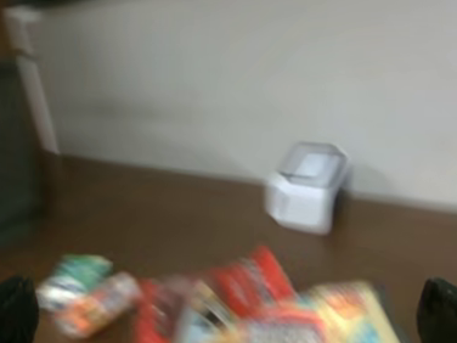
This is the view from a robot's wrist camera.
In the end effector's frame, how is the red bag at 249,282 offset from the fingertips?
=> 0.023 metres to the right, 0.223 metres down, 0.245 metres forward
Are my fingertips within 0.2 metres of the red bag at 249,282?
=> no
